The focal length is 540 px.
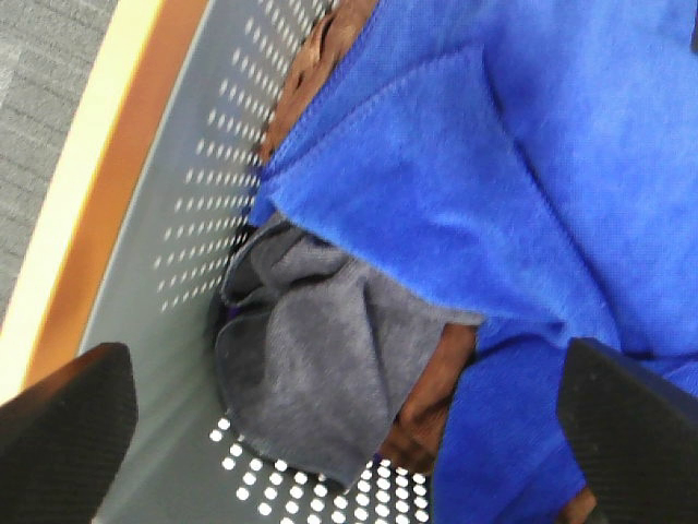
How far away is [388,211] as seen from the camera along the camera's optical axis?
224mm

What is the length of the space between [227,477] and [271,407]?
0.033 meters

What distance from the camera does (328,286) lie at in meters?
0.226

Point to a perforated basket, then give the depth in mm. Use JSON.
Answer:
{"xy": [202, 218], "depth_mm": 207}

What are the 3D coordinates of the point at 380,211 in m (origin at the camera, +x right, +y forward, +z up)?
(0.014, 0.224, 0.011)

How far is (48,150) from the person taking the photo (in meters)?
1.073

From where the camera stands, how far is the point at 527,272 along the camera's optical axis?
22.2 cm

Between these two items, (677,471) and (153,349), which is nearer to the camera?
(677,471)

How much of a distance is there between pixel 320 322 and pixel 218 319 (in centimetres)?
6.7

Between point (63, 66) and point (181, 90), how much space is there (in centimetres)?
106.8

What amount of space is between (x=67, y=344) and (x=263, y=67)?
4.61 inches

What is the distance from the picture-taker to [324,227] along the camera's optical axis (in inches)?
8.89

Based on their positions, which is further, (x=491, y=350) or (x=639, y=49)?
(x=491, y=350)

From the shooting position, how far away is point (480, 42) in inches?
8.43

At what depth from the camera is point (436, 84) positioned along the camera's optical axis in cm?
21.4

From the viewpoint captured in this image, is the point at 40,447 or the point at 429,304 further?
the point at 429,304

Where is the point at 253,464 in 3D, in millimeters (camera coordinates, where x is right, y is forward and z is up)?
(-39, 225, -94)

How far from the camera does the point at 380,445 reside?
250 millimetres
